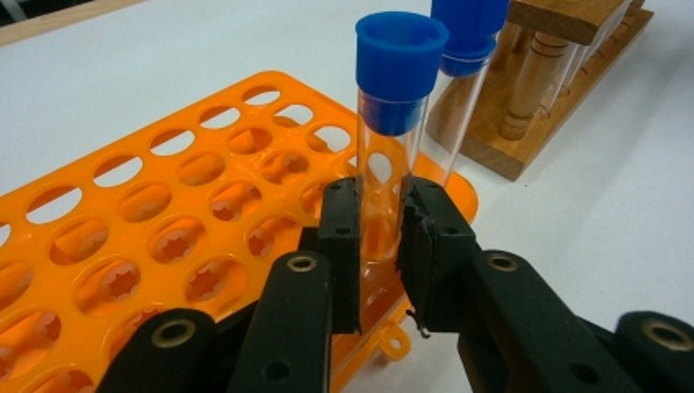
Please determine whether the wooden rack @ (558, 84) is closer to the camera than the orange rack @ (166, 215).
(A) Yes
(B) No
(B) No
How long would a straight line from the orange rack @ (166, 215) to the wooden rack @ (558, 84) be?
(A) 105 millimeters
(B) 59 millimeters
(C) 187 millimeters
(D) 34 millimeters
(C) 187 millimeters
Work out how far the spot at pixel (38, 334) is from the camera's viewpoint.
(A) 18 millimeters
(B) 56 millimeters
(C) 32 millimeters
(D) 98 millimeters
(D) 98 millimeters
